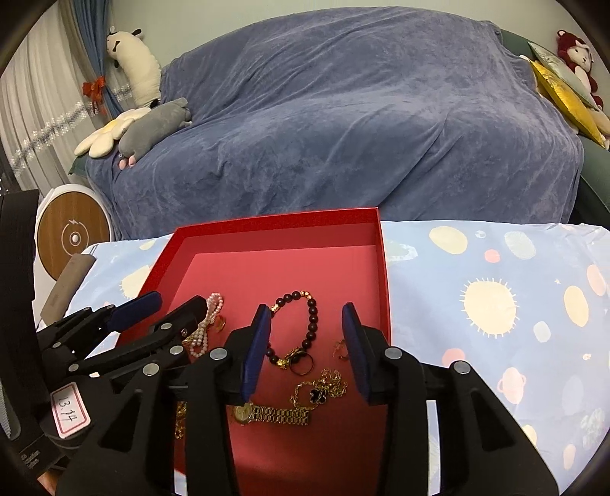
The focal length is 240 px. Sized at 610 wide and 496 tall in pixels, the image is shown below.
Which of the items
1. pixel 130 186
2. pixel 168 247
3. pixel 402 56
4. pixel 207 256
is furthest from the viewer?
pixel 130 186

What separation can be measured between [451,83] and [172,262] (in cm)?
107.2

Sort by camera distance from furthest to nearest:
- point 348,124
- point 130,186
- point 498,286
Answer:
point 130,186 > point 348,124 > point 498,286

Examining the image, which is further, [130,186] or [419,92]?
[130,186]

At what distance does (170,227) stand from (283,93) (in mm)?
741

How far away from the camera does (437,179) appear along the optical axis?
574mm

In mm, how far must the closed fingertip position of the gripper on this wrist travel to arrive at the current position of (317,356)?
69

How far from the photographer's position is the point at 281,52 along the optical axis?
30.47 inches

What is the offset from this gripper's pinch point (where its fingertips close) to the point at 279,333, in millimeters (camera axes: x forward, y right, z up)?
(69, -24, -39)

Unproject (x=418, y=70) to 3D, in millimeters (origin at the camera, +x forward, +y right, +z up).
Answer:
(681, 471, 735)

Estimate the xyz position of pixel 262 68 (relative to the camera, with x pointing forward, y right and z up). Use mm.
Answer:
(819, -191, 806)

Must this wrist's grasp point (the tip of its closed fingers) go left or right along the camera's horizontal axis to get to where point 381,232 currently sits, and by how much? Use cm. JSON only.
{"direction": "right", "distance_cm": 6.1}

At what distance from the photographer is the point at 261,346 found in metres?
0.10

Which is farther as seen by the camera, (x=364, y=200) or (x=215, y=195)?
(x=215, y=195)

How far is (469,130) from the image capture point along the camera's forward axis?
0.49 m

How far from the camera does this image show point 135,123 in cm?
80.9

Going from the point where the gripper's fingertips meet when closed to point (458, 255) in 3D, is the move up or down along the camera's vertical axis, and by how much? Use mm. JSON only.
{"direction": "up", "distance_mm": 28}

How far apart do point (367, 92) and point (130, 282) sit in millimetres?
892

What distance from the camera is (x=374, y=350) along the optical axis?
80 mm

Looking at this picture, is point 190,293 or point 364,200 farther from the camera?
point 364,200

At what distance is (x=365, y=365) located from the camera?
73 mm

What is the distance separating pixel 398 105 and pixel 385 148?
18.2cm

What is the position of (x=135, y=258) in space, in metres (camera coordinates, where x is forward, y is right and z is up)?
(0.322, -0.288, -0.018)

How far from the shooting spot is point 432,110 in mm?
547

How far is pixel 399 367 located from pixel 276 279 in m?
0.18

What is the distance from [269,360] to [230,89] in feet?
3.89

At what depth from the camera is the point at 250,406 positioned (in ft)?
0.48
